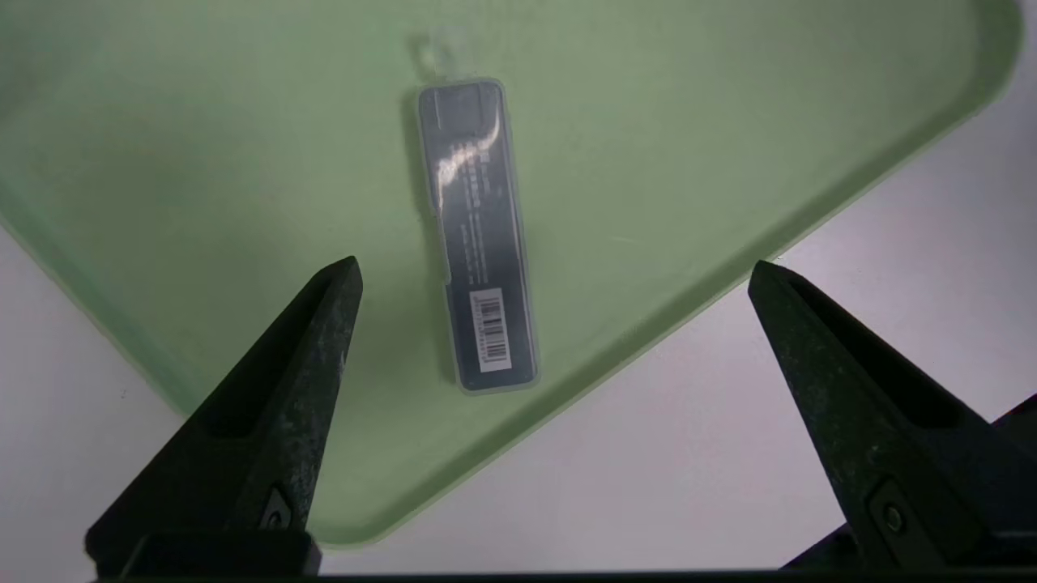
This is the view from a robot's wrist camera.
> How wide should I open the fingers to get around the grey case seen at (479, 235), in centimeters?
Roughly 3.3 cm
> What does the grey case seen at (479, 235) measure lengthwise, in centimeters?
Roughly 12.3 cm
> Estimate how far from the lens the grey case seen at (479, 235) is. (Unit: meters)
Roughly 0.208 m
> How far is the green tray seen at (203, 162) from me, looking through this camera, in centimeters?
Roughly 21.3 cm
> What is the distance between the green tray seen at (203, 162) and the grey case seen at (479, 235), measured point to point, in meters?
Roughly 0.118 m
